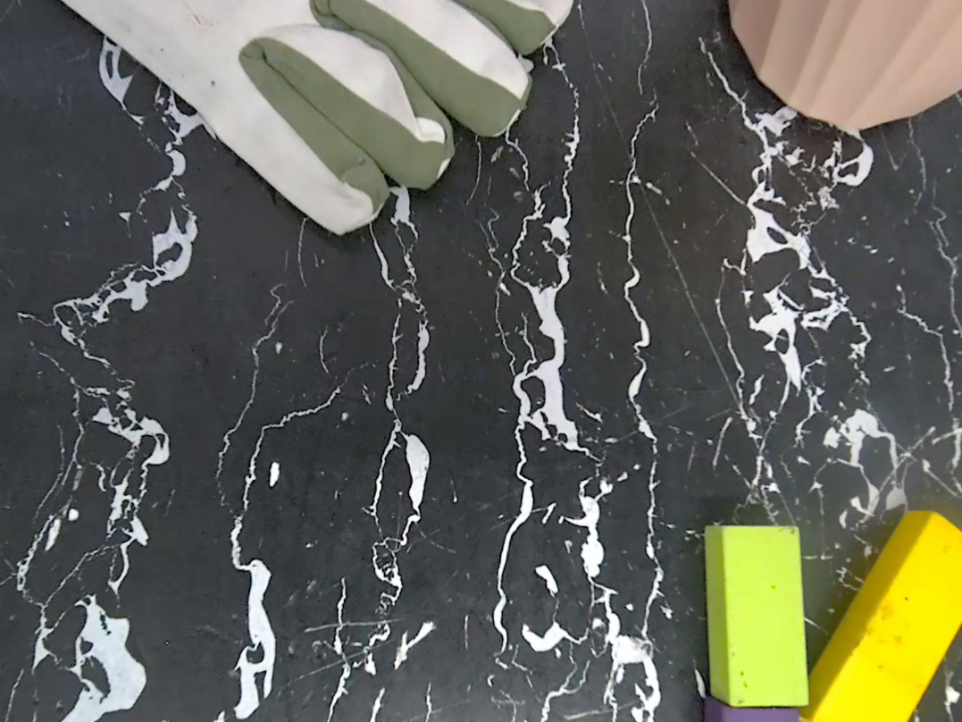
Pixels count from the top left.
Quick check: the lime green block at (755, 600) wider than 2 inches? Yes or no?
no
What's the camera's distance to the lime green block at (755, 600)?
Looking through the camera, the lime green block at (755, 600) is about 8.7 inches away.
